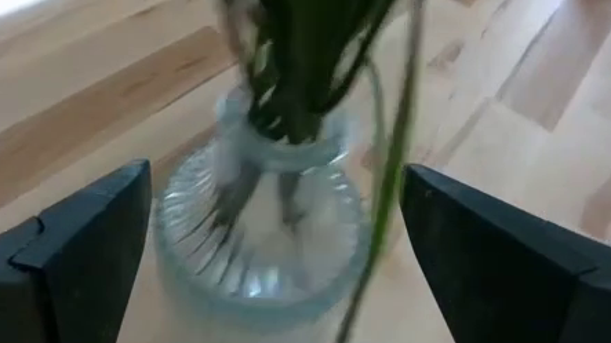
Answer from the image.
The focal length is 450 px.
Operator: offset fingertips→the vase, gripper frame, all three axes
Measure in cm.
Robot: Left: 0.3 cm, down: 2.5 cm and back: 0.7 cm.
